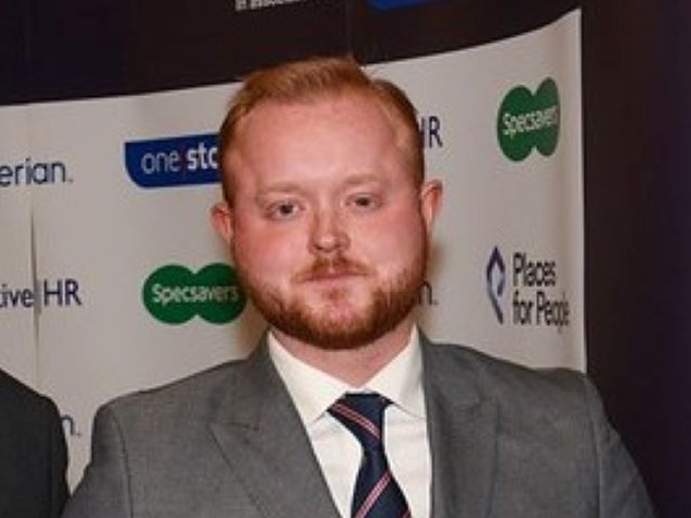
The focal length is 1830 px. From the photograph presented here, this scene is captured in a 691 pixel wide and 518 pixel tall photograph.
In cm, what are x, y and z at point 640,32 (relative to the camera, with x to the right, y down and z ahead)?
(58, -45, 365)

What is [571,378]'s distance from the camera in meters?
2.44

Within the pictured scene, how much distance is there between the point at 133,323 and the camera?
5.48 meters

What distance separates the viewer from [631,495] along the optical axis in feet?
7.78

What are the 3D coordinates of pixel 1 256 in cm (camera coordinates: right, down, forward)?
(-108, 0, 578)

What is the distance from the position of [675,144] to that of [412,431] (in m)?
1.46

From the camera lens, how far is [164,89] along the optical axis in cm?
539

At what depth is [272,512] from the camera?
2.18 meters

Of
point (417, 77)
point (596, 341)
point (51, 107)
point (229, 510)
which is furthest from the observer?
point (51, 107)

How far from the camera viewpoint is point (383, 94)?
7.68ft

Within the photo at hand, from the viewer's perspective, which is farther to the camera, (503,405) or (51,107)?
(51,107)

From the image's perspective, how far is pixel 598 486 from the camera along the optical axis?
2.34m

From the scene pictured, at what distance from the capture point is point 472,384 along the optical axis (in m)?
2.36

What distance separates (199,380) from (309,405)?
174mm

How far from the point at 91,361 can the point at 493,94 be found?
176cm

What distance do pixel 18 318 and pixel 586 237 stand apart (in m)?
2.45

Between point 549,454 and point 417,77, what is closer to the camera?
point 549,454

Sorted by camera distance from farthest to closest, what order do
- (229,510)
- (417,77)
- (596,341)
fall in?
(417,77) > (596,341) > (229,510)

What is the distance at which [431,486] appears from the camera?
7.36 ft

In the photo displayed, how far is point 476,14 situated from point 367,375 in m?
2.31

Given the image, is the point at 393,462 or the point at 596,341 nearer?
the point at 393,462

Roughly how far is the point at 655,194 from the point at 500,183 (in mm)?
850

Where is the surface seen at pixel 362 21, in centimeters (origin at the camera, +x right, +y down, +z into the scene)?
(5, -62, 484)
